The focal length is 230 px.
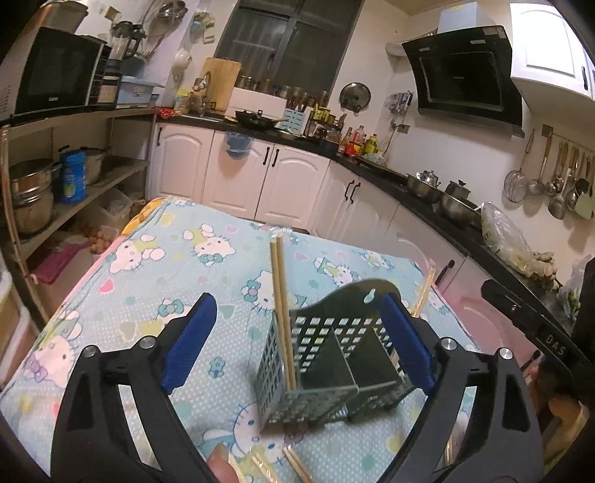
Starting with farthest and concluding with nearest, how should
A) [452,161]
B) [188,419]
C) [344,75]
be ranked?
[344,75] → [452,161] → [188,419]

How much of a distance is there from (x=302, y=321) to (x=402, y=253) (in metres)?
0.717

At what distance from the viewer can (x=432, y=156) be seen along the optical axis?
129.7 centimetres

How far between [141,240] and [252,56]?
2089mm

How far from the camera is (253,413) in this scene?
186mm

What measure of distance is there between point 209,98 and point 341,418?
2.051 m

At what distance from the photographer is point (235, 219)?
561mm

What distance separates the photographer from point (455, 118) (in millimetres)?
1032

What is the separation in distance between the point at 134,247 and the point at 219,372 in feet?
0.899

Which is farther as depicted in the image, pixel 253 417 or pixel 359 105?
pixel 359 105

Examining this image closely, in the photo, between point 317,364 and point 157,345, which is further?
point 317,364

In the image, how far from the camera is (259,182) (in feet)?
4.990

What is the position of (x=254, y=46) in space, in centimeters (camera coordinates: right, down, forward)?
(-39.7, -178.4, 156.5)

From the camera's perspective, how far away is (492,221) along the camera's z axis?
17.83 inches

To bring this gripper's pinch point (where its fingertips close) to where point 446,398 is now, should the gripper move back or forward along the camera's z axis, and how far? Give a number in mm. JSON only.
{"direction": "back", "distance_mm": 88}

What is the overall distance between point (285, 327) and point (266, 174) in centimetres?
142.8

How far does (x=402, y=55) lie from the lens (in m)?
1.475

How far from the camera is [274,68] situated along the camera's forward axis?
1657mm

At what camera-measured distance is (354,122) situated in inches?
75.15

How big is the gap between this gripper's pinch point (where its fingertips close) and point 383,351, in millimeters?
129

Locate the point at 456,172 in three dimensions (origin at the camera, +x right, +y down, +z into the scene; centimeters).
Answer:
(95.8, -39.0, 109.6)

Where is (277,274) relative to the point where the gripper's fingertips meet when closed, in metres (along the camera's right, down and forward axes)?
(-0.015, -0.006, 0.048)

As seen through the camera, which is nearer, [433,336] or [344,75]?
[433,336]

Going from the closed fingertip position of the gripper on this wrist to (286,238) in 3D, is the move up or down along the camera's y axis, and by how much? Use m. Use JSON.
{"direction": "up", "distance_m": 0.032}

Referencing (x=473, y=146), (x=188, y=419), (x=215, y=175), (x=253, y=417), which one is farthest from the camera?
(x=215, y=175)

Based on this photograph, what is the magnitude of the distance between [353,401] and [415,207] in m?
0.728

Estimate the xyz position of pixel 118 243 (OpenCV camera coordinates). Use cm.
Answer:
(-32.8, 1.1, 32.7)
